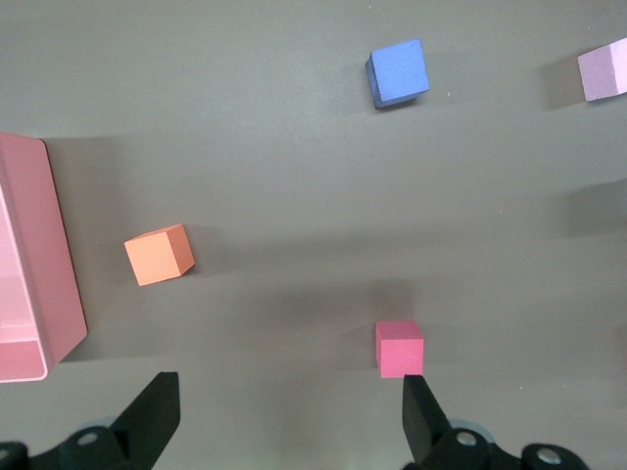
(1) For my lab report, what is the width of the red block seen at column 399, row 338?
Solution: 2.5in.
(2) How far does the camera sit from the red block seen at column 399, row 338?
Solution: 20.7in.
